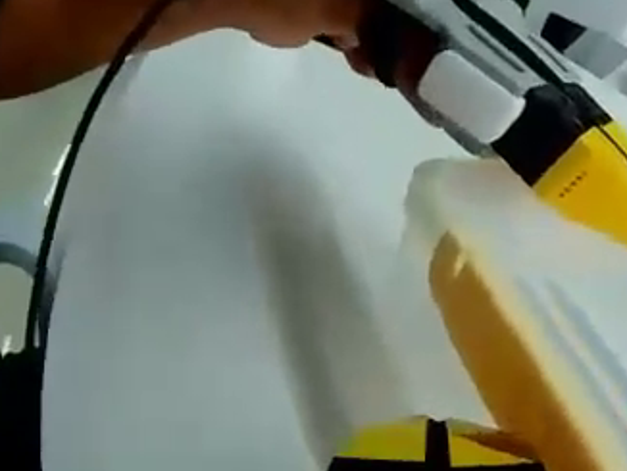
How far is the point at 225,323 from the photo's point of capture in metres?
0.169

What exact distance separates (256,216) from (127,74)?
0.247 metres

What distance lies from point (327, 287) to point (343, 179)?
9.3 cm

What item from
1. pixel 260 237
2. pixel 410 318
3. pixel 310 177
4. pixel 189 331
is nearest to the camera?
pixel 189 331

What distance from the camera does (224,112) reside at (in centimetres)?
30.9

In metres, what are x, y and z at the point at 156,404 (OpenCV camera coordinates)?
(-0.064, 0.061, 0.137)

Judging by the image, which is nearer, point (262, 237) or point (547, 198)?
point (547, 198)

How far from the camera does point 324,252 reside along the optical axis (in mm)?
209

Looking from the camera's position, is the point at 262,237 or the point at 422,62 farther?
the point at 262,237

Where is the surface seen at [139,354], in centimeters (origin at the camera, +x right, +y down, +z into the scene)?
(-7.4, 4.6, 15.1)

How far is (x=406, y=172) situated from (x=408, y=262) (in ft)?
0.309

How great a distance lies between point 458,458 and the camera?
0.262 feet

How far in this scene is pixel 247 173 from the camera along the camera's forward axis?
251 millimetres

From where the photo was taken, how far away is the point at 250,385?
0.489ft

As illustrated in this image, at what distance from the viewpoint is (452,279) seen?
0.099 metres

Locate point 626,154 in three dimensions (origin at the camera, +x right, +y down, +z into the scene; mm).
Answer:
(104, -29, 106)

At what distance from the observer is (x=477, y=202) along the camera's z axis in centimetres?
11.6

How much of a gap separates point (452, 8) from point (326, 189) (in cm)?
14.5

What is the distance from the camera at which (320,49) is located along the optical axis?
0.481 metres

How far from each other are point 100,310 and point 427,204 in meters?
0.146

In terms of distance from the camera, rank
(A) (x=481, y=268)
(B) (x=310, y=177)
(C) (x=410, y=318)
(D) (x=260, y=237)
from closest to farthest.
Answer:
(A) (x=481, y=268), (C) (x=410, y=318), (D) (x=260, y=237), (B) (x=310, y=177)

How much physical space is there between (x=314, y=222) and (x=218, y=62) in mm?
262

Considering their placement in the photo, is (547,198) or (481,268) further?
(547,198)
